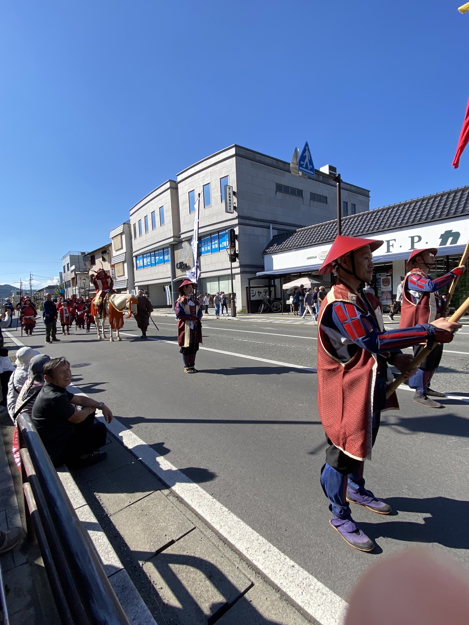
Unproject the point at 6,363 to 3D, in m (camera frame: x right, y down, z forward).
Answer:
(-3.97, 0.90, 5.68)

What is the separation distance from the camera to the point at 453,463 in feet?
9.85

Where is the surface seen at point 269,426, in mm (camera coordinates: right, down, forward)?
(429, 1416, 4051)

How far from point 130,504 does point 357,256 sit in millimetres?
2633

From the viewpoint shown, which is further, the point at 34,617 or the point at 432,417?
the point at 432,417

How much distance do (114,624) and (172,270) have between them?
33.5 m

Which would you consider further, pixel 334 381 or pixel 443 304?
pixel 443 304

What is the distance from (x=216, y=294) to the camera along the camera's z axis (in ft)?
90.7

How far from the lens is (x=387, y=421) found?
4.00 metres

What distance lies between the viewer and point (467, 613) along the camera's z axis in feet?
5.08

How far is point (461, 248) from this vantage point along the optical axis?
45.2ft

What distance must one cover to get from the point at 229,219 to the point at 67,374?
23.7 metres

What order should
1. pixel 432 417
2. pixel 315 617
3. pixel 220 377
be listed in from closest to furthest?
1. pixel 315 617
2. pixel 432 417
3. pixel 220 377

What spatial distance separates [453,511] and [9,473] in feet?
12.9

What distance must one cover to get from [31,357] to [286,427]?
3.32 metres

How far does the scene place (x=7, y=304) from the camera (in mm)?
12602

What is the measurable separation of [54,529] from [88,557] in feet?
0.93

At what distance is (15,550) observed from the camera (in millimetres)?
2271

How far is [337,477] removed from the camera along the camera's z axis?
2146mm

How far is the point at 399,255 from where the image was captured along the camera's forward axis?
16016 mm

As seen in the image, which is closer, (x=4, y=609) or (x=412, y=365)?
(x=4, y=609)

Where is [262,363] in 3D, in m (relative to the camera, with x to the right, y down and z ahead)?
(0.65, 1.17, 7.39)

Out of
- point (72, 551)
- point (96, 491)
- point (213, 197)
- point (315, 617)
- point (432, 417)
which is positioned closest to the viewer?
point (72, 551)
